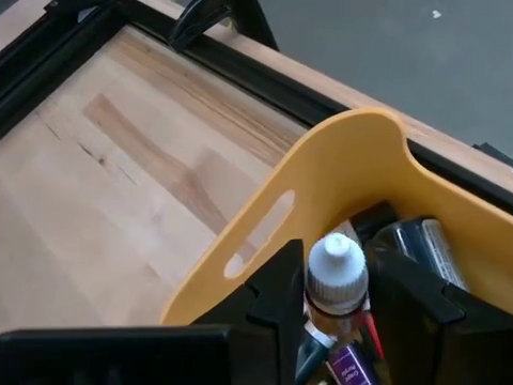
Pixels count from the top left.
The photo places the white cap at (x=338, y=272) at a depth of 9 cm.
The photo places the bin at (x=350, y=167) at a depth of 16 cm.
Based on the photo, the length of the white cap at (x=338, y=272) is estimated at 2 cm.
